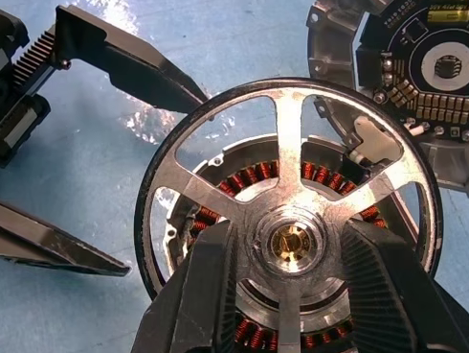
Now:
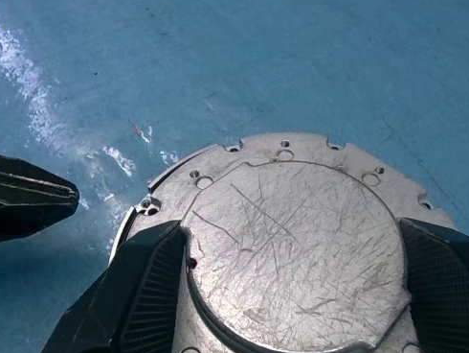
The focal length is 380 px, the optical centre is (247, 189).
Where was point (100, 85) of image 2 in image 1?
[185, 48]
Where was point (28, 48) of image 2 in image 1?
[134, 3]
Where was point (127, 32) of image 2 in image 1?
[218, 4]
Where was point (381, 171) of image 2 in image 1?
moved
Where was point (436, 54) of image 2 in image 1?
out of view
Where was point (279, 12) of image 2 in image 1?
hidden
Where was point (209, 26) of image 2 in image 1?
[289, 12]
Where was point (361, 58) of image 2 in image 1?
hidden
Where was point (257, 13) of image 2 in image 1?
hidden
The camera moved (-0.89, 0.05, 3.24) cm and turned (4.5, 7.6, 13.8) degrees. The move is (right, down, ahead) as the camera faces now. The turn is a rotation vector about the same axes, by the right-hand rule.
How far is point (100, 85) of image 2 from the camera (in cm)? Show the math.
Match in image 1: (185, 48)
Lens distortion: small
Corrected for the turn = (185, 48) rotated by (-4.5, -7.6, -13.8) degrees = (105, 101)
Shift in y = 101 − 85 = 16 px
Pixels from centre = 101 − 189 = -88 px
Depth = (focal length × move down − pixels from centre × move ahead) / shift = (380 × 0.05 − (-88) × 3.24) / 16 = (19 − (-285.12)) / 16 = 304.12 / 16 = 19.0 cm
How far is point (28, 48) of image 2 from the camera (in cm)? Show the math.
Match in image 1: (134, 3)
Lens distortion: small
Corrected for the turn = (134, 3) rotated by (-4.5, -7.6, -13.8) degrees = (42, 68)
Shift in y = 68 − 48 = 20 px
Pixels from centre = 68 − 189 = -121 px
Depth = (focal length × move down − pixels from centre × move ahead) / shift = (380 × 0.05 − (-121) × 3.24) / 20 = (19 − (-392.04)) / 20 = 411.04 / 20 = 20.6 cm
